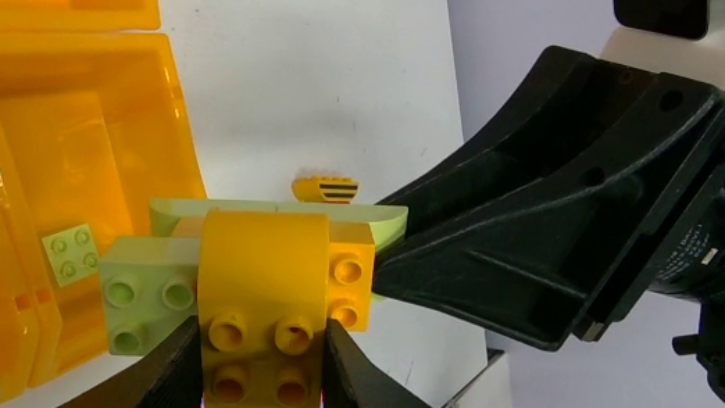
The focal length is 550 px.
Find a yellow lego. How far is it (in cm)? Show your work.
Location: (263, 258)
Endpoints: (199, 313), (325, 318)
Size in pixels = √((325 − 199)² + (318 − 313)²) = 126 px
True size ≈ 3.1 cm
Distance from the camera = focal length × true size ÷ size in pixels = 550 × 3.1 ÷ 126 = 13.5 cm
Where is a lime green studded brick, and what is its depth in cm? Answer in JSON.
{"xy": [149, 272], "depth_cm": 14.3}
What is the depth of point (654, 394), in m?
0.737
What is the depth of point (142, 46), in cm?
30.3
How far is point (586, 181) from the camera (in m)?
0.178
